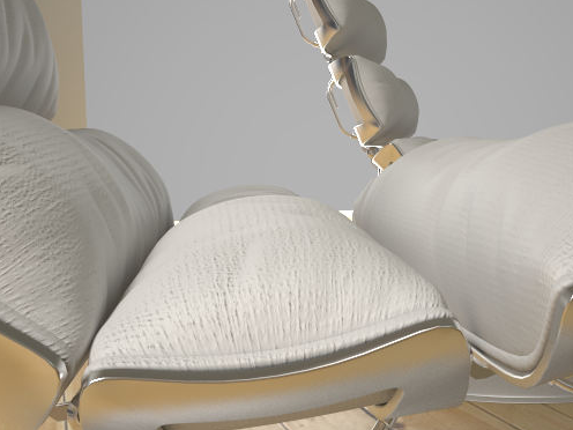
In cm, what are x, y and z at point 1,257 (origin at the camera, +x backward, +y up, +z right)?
(-33, -1, -9)

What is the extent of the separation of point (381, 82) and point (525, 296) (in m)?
1.18

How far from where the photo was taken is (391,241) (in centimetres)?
68

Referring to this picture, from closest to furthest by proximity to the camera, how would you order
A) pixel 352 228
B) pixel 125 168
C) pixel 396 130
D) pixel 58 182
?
pixel 58 182 → pixel 352 228 → pixel 125 168 → pixel 396 130

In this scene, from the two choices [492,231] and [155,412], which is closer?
[155,412]

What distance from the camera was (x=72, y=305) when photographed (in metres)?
0.33

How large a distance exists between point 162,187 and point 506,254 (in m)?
0.37

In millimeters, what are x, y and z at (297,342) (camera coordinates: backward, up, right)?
(-331, -41, 4)

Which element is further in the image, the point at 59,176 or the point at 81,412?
the point at 59,176

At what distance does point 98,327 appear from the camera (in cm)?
36

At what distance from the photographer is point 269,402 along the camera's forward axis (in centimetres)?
33

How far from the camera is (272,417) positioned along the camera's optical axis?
36cm

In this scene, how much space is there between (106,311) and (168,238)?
53 millimetres

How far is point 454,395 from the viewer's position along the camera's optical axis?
0.36 m

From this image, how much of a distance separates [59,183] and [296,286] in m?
0.10

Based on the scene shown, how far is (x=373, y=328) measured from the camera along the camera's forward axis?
0.33 meters

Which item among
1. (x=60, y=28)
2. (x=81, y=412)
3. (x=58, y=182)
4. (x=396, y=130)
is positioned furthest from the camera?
(x=60, y=28)

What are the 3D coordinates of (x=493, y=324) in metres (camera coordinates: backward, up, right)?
(-0.43, -0.05, 0.09)

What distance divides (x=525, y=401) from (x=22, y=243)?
126cm

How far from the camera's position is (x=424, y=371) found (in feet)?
1.09

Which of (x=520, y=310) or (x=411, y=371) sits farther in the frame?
(x=520, y=310)

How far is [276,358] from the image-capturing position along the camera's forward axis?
0.33m

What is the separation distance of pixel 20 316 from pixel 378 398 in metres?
0.12
